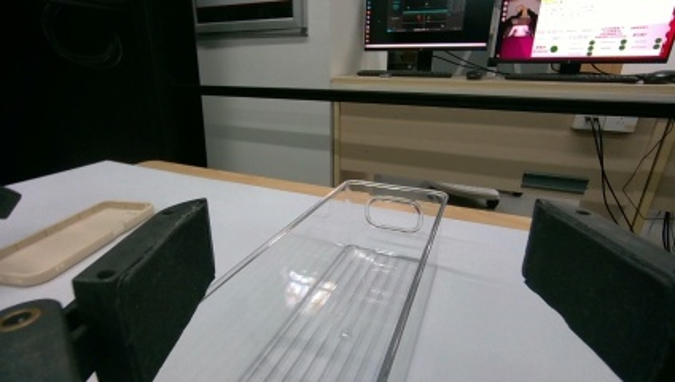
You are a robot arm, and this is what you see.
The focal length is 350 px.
The distance from the camera to pixel x=656, y=236 is 1.21 metres.
Measured from the camera, pixel x=406, y=46 sits behind pixel x=432, y=104 by 0.63 metres.
The camera is separated from pixel x=287, y=207 by 0.46 metres.
The estimated depth of pixel x=75, y=74 from the camera is 1.33 metres.
